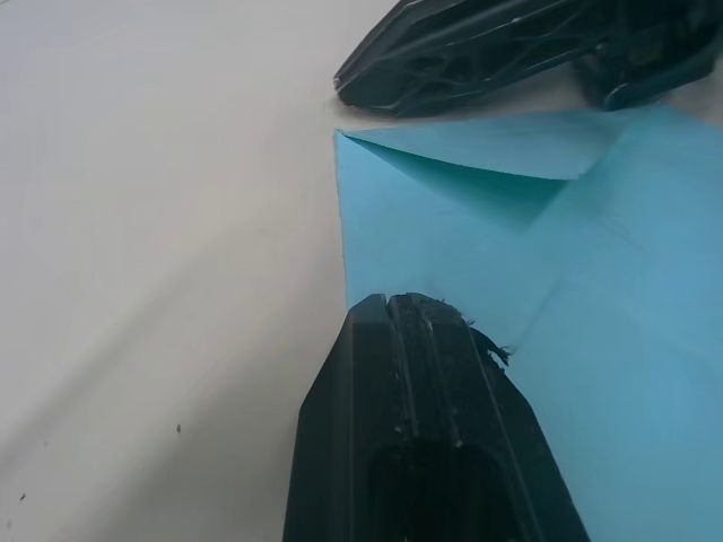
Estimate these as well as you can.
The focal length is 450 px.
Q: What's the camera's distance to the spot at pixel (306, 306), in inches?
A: It's roughly 3.9 in from the lens.
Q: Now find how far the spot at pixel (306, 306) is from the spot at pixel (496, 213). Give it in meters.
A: I get 0.051 m.
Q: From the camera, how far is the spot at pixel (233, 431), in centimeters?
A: The camera is 8.5 cm from the spot at pixel (233, 431).
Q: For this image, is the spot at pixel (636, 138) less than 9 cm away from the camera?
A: No.
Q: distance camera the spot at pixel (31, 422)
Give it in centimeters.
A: That's 8.6 cm.
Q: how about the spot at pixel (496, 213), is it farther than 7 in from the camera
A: No.
